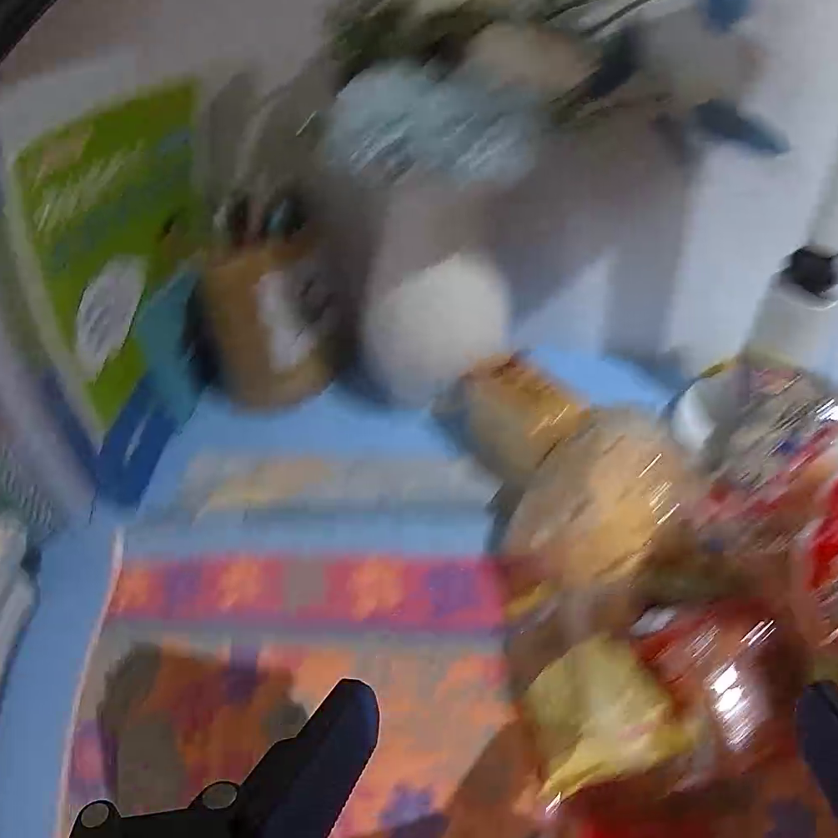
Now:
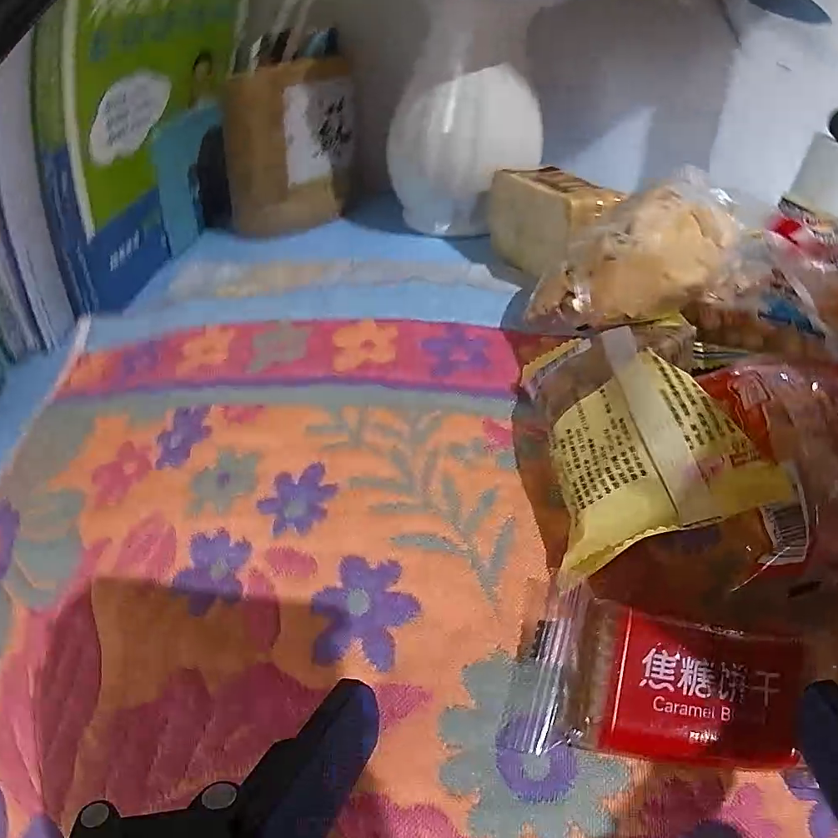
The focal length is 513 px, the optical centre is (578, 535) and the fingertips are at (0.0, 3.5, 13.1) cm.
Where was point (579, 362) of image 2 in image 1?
[548, 625]
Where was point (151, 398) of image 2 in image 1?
[203, 632]
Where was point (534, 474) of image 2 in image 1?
[524, 709]
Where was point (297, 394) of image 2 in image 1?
[328, 640]
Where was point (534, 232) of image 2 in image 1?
[504, 450]
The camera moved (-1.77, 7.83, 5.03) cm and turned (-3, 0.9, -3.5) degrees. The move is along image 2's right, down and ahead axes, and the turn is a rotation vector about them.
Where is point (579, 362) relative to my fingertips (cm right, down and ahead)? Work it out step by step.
In image 1: (548, 625)
Lens distortion: small
Corrected for the turn = (548, 625) rotated by (3, -0.9, 3.5) degrees = (536, 595)
Shift in y = 595 - 362 = 233 px
Pixels from centre = 595 - 535 = 60 px
Depth = (focal length * move down - pixels from centre * move ahead) / shift = (513 * 7.83 - 60 * 5.03) / 233 = (4016.79 - 301.8) / 233 = 3714.99 / 233 = 15.9 cm
Right of the camera ≈ 0.0 cm
Down from the camera ≈ -5.6 cm
Offset = (right, down, depth) - fingertips = (0.0, -5.6, 15.9) - (0.0, 3.5, 13.1) = (0.0, -9.1, 2.8) cm
Between the fingers? no
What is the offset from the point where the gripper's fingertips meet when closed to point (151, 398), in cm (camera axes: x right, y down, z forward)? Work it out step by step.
In image 1: (203, 632)
Lens distortion: too large to triangulate
Depth by eye ≈ 14.3 cm
Right of the camera ≈ -16.7 cm
Down from the camera ≈ -5.4 cm
Offset = (right, down, depth) - fingertips = (-16.7, -5.4, 14.3) - (0.0, 3.5, 13.1) = (-16.7, -8.9, 1.2) cm
Between the fingers? no
